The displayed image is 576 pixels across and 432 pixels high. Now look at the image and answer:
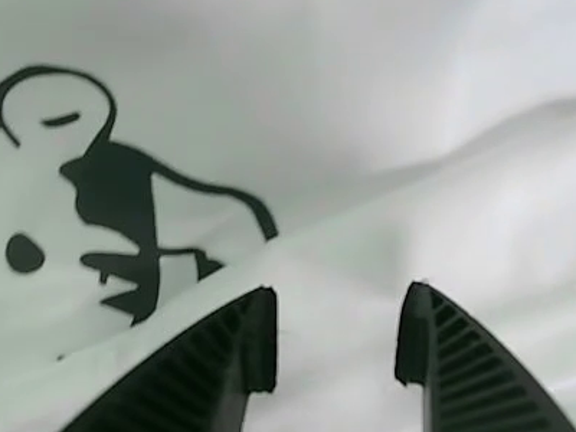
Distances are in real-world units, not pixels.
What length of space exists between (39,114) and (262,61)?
60mm

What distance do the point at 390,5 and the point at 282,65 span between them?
30mm

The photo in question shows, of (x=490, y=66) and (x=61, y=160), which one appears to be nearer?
(x=490, y=66)

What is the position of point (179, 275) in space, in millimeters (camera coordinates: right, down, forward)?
(-28, 15, 173)

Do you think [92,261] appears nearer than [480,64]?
No

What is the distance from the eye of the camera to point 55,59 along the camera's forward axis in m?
0.171

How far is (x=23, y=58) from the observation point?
172 mm

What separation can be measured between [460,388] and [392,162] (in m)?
0.072

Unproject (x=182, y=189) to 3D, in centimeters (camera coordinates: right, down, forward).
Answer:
(-2.7, -0.7, 17.1)

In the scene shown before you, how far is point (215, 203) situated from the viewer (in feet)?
0.557

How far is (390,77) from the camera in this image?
0.156 m

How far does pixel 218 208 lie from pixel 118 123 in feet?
0.110

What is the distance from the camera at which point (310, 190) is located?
165 mm

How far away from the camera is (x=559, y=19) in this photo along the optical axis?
152mm

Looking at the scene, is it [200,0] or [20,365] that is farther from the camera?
[20,365]

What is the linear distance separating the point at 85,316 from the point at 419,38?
0.112m

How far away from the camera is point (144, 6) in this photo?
0.164 m

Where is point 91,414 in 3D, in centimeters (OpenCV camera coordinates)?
(-2.7, 2.7, 9.5)

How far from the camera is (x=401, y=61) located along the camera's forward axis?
155 mm

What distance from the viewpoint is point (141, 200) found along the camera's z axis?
0.173 m
